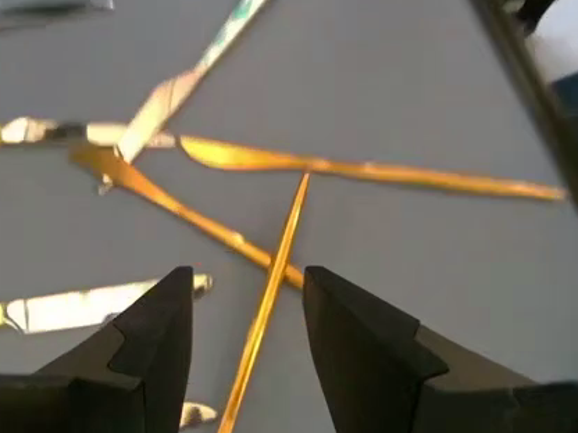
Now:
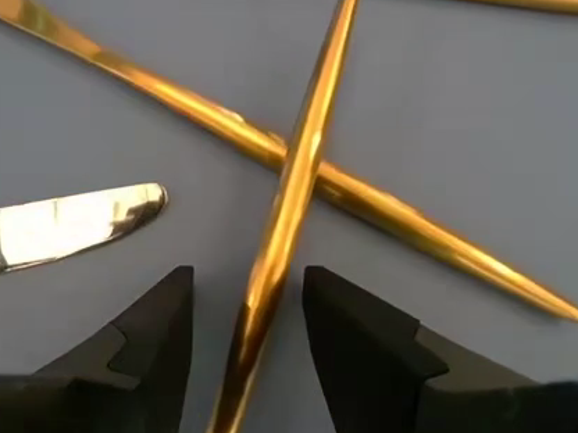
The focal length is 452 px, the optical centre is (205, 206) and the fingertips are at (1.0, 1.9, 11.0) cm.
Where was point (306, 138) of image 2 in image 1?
[280, 252]
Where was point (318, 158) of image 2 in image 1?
[287, 263]
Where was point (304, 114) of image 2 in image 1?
[281, 244]
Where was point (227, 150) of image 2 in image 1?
[242, 260]
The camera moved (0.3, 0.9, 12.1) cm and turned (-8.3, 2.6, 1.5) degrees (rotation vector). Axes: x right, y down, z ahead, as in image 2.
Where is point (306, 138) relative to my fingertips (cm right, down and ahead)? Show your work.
Same point in image 1: (280, 252)
Lens distortion: small
Without the rotation = (280, 252) rotated by (8.3, -2.6, -1.5) degrees = (259, 185)
Shift in x = 259 - 306 = -47 px
Pixels from centre = 259 - 205 = 54 px
Depth = (focal length · move right - pixels from centre · move ahead) / shift = (452 · 0.3 - 54 · 12.1) / (-47) = (135.6 - 653.4) / (-47) = -517.8 / (-47) = 11.0 cm
Right of the camera = (x - centre x) · depth / focal length = (306 - 205) · 11.0 / 452 = 2.5 cm
Down from the camera = (y - centre y) · depth / focal length = (138 - 206) · 11.0 / 452 = -1.7 cm
Offset = (right, down, depth) - fingertips = (2.5, -1.7, 11.0) - (1.0, 1.9, 11.0) = (1.5, -3.6, 0.0) cm
If I closed now, would that point be between the fingertips? no
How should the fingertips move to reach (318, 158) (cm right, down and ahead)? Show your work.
Same point in image 1: (287, 263)
Lens distortion: small
Without the rotation = (287, 263) rotated by (8.3, -2.6, -1.5) degrees = (266, 195)
Shift in x = 266 - 318 = -52 px
Pixels from centre = 266 - 205 = 61 px
Depth = (focal length · move right - pixels from centre · move ahead) / shift = (452 · 0.3 - 61 · 12.1) / (-52) = (135.6 - 738.1) / (-52) = -602.5 / (-52) = 11.6 cm
Right of the camera = (x - centre x) · depth / focal length = (318 - 205) · 11.6 / 452 = 2.9 cm
Down from the camera = (y - centre y) · depth / focal length = (158 - 206) · 11.6 / 452 = -1.2 cm
Offset = (right, down, depth) - fingertips = (2.9, -1.2, 11.6) - (1.0, 1.9, 11.0) = (1.9, -3.1, 0.6) cm
If I closed now, would that point be between the fingertips? no
